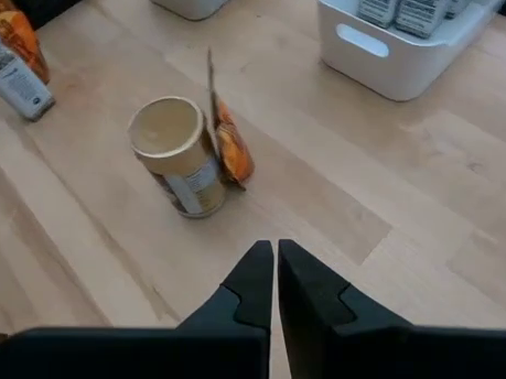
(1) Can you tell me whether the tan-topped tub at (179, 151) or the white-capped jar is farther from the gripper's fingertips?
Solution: white-capped jar
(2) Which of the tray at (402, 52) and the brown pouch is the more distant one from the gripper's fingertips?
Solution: tray
